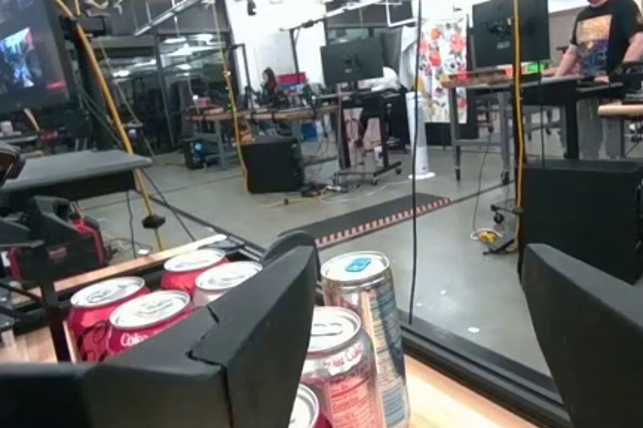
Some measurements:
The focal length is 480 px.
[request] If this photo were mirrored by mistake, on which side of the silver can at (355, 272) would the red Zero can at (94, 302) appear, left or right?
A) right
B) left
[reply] A
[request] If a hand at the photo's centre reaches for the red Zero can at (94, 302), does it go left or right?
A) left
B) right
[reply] A
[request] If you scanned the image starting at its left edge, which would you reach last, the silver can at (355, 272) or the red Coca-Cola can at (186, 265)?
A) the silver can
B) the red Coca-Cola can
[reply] A
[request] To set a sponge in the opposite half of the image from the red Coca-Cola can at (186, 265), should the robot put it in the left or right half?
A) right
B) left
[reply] A
